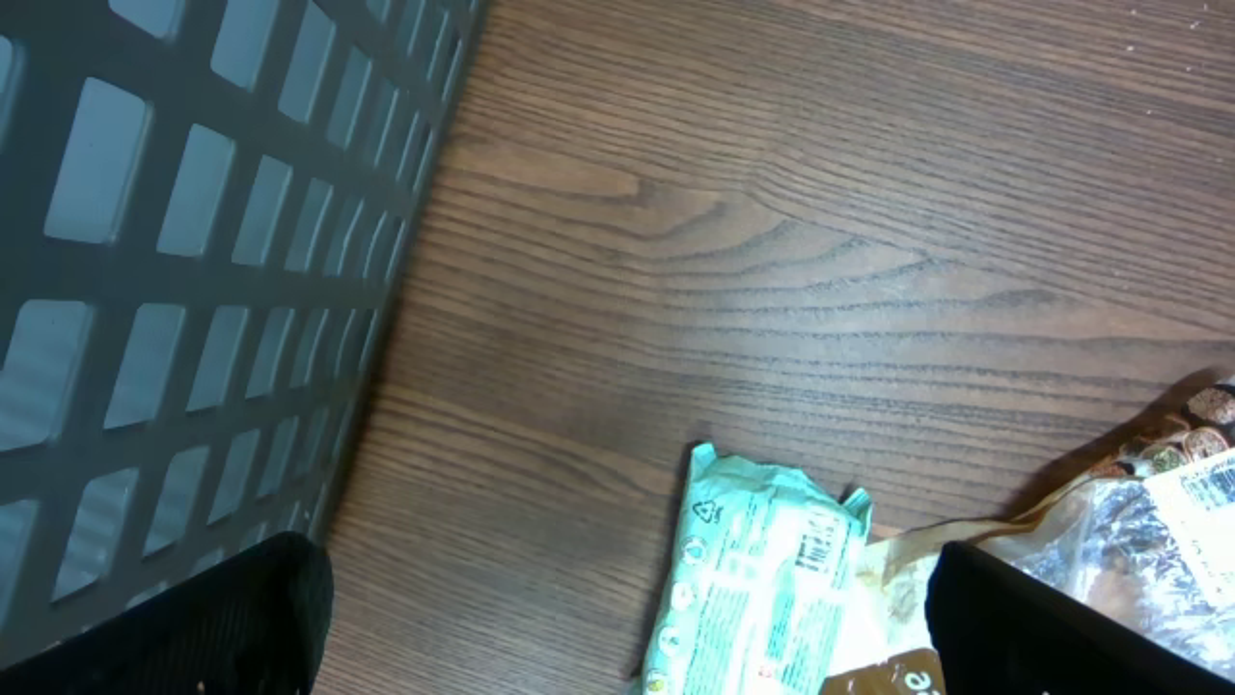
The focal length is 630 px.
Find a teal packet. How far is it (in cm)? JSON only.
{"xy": [768, 541], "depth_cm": 25.7}
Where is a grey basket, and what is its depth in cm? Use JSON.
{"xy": [224, 126], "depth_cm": 13.0}
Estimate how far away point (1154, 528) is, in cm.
23.5
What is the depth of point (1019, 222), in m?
0.27
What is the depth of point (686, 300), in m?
0.28
